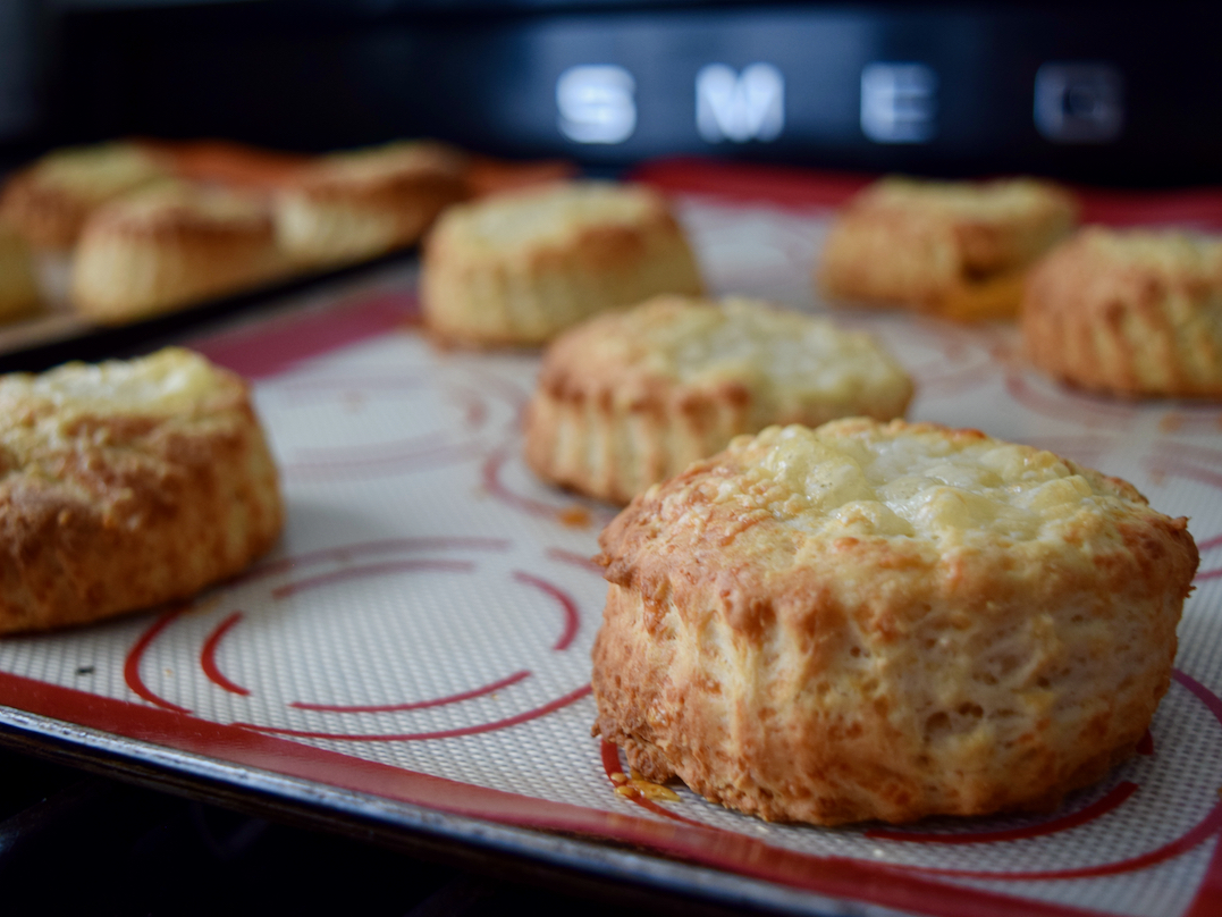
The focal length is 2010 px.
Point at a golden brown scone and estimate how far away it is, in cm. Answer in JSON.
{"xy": [885, 624], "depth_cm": 22.3}
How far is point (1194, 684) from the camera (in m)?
0.257
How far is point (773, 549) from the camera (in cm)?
23.5
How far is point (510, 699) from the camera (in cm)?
26.5
